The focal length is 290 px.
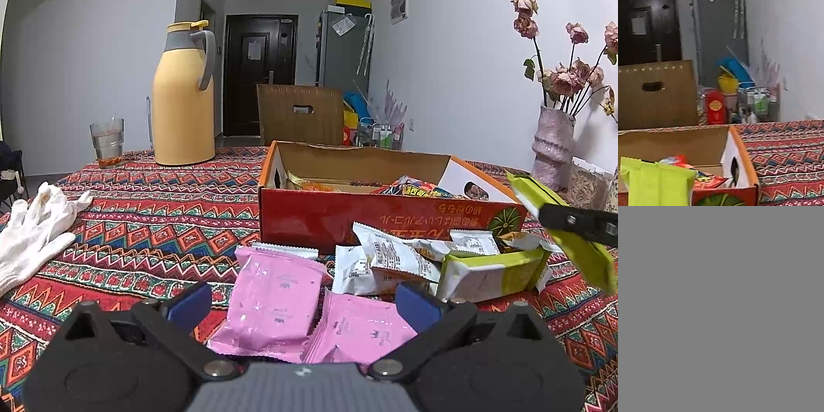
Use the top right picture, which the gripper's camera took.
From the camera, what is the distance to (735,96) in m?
2.366

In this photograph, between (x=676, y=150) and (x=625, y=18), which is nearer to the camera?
(x=676, y=150)

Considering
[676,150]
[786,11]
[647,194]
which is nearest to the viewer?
[647,194]

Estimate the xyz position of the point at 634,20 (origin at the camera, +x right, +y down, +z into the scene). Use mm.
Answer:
(-1413, -1457, 4697)

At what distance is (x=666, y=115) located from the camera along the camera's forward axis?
1.255 meters

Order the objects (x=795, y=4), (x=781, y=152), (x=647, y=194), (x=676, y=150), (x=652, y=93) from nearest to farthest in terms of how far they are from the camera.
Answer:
(x=647, y=194)
(x=676, y=150)
(x=781, y=152)
(x=652, y=93)
(x=795, y=4)

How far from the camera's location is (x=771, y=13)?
218.9 centimetres

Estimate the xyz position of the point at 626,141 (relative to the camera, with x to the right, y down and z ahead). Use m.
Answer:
(-0.160, 0.065, 0.470)

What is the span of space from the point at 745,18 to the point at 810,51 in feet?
5.590

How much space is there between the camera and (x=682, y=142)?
1.565 ft

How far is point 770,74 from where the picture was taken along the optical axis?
7.772ft

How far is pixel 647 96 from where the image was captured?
123.4cm

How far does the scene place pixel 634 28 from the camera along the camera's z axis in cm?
472.0

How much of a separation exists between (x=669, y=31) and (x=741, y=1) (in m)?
2.058

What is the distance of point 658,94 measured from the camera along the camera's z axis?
125.2 centimetres

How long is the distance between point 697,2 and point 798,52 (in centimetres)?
168.3

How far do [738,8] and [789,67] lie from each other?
4.771ft

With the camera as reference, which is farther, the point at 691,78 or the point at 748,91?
the point at 748,91

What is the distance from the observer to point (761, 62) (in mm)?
2639

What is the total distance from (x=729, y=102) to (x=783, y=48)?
62.0 centimetres

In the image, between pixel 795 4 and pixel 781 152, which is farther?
pixel 795 4

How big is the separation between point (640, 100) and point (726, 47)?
206.3 cm

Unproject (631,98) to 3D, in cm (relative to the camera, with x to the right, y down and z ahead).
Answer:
(-38.2, -2.3, 120.9)
